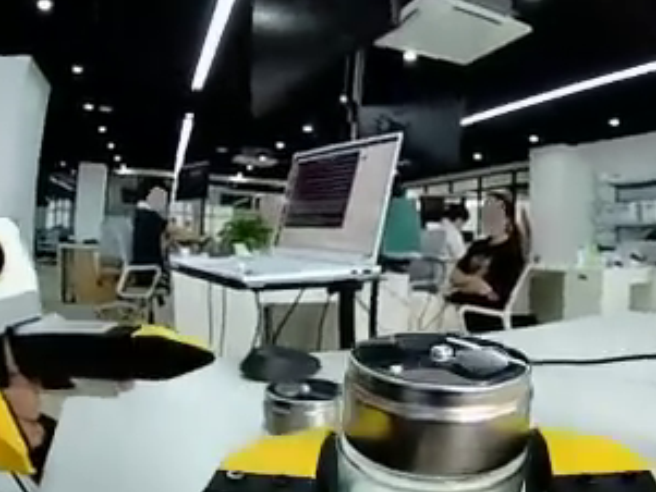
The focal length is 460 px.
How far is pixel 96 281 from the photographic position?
4688 millimetres

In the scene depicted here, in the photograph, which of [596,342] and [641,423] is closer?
[641,423]

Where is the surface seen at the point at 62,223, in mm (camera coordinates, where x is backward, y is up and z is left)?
(-5778, 269, 3840)

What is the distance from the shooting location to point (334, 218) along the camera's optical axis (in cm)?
86.9

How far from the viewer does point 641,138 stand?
4.488 metres

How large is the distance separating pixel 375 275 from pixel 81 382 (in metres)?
0.577

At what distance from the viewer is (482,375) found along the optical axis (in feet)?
0.308

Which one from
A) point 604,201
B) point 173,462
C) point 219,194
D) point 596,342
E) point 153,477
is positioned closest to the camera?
point 153,477

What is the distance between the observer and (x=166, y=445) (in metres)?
0.328

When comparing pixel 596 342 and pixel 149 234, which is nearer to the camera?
pixel 596 342

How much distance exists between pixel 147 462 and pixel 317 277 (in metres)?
0.449

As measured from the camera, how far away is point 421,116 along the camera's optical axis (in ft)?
6.651

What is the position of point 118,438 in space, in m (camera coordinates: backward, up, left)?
(-0.325, -0.154, 0.178)

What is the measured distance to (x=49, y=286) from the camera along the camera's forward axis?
5256mm

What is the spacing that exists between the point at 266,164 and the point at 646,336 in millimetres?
5675

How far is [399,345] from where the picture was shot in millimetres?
113

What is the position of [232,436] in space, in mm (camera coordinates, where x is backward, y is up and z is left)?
(-356, -156, 86)

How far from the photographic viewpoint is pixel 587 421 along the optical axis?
1.142ft

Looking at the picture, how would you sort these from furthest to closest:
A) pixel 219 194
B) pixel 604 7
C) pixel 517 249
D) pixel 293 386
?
pixel 219 194
pixel 604 7
pixel 517 249
pixel 293 386

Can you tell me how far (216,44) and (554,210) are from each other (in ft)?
13.716

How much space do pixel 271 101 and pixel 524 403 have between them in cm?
102.1

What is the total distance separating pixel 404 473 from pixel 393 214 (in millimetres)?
1903
